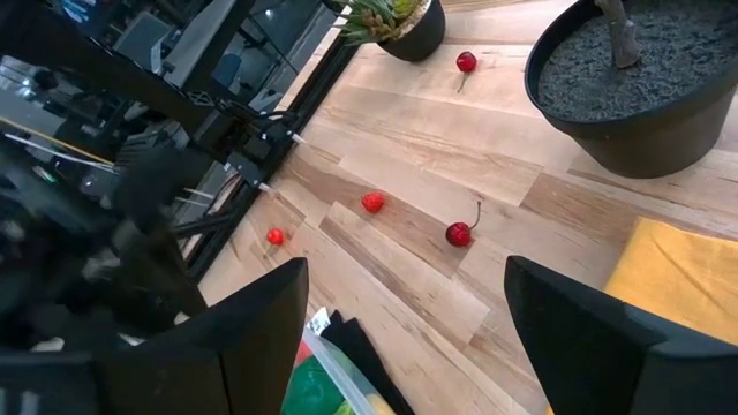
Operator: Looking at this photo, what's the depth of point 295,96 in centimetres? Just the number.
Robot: 73.2
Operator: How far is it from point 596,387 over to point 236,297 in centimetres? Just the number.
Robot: 7.2
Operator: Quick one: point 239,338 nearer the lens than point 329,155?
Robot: Yes
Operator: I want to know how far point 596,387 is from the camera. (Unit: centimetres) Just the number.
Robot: 6.9
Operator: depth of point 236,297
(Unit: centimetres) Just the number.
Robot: 7.8
